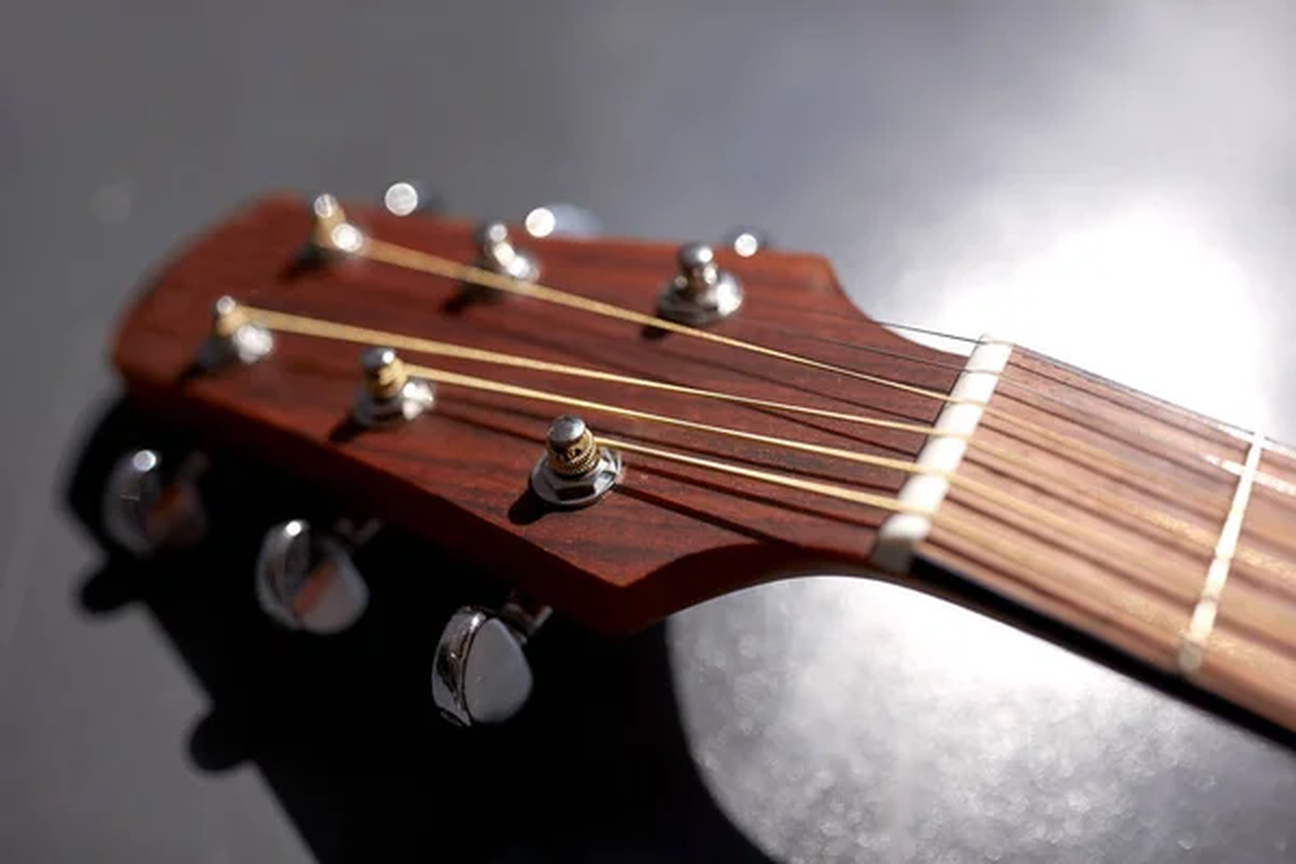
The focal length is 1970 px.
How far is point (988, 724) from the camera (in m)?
0.356
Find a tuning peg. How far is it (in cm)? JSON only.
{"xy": [484, 664], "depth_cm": 34.1}
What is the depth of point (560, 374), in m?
0.365
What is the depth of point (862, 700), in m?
0.363
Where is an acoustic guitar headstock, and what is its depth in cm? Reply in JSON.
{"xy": [521, 411], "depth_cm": 36.1}
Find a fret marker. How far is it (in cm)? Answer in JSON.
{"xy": [1219, 567], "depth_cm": 30.3}
